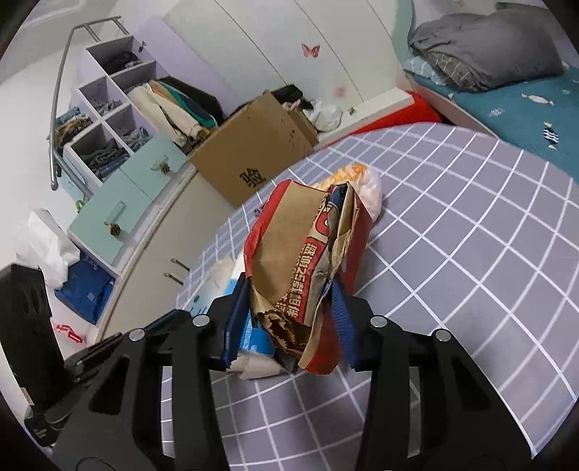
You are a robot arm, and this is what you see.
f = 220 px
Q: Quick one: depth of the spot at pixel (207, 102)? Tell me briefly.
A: Its depth is about 116.9 centimeters.
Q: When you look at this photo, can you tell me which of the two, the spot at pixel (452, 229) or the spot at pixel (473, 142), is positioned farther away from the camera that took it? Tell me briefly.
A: That's the spot at pixel (473, 142).
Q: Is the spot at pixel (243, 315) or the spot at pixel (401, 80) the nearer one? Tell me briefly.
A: I'd say the spot at pixel (243, 315).
